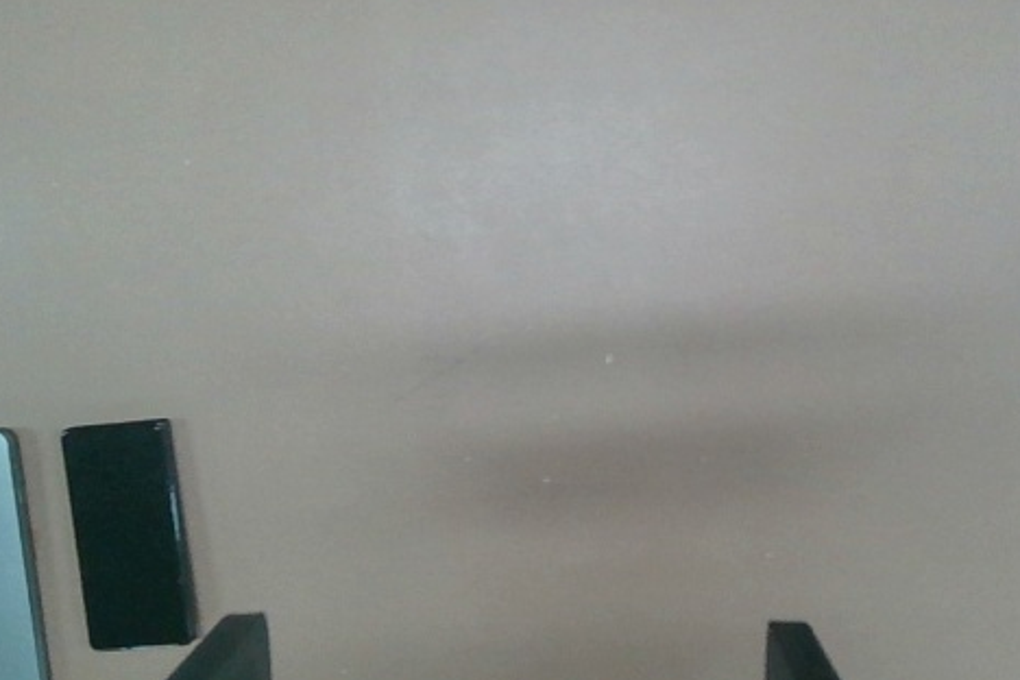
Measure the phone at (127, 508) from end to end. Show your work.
Physical size ≈ 15.7 cm
Edges: (115, 423), (147, 645)
Apparent size = √((147 - 115)² + (645 - 423)²) = 224 px
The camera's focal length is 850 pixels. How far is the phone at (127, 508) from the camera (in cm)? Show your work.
Distance = focal length · physical size / apparent size = 850 · 15.7 / 224 = 59.6 cm
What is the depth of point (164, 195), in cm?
55.3
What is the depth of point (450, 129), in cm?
54.8
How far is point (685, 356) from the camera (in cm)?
56.4
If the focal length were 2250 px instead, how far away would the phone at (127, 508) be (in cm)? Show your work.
Distance = focal length · physical size / apparent size = 2250 · 15.7 / 224 = 157.7 cm
